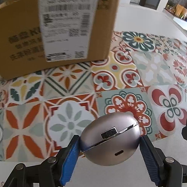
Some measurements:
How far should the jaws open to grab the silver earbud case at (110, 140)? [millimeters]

60 mm or so.

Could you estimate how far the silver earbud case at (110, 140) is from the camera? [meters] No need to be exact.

0.10 m.

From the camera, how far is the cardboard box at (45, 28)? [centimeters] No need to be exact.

Close to 12 cm.

